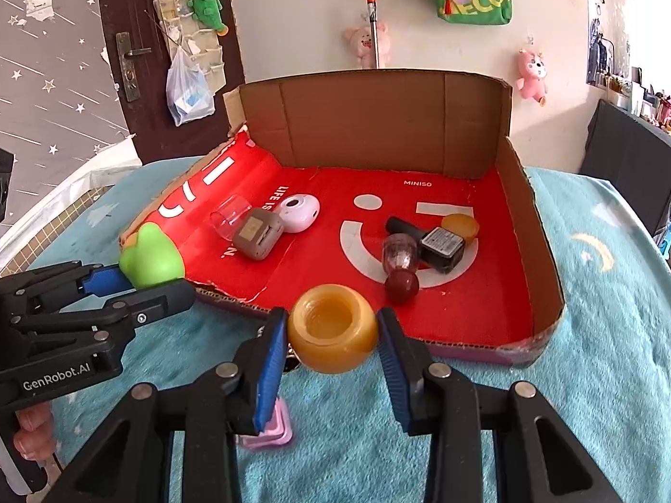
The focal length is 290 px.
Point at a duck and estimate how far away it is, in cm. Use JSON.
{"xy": [154, 258], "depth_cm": 14.1}
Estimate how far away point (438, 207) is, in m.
0.314
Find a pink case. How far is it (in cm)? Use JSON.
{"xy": [273, 428], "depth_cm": 14.3}
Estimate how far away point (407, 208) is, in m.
0.322
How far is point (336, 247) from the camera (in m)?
0.277
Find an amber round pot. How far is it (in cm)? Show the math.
Pixel: (333, 328)
Endpoints: (313, 287), (352, 370)
Size in pixels = sqrt((352 - 313)^2 + (370 - 287)^2) = 92 px
Actual size ≈ 3.6 cm
Distance from the camera = focal length * actual size / size in pixels = 290 * 3.6 / 92 = 11.3 cm
